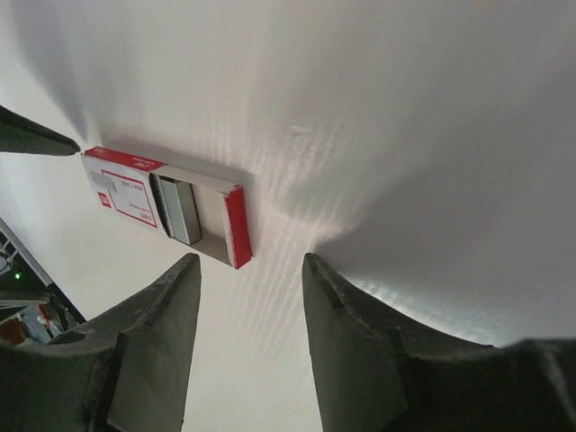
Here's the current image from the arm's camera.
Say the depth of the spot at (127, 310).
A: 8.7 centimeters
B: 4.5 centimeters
A
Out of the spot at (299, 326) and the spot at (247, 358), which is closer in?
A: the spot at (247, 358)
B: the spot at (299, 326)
B
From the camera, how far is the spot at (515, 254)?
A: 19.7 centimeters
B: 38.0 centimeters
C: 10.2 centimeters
C
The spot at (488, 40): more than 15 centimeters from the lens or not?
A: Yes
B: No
B
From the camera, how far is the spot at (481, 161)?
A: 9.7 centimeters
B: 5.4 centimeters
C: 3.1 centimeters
A
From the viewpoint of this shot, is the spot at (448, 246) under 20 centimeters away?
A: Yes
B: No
A
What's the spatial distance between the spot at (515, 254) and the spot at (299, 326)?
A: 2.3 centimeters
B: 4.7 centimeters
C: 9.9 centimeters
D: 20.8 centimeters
C
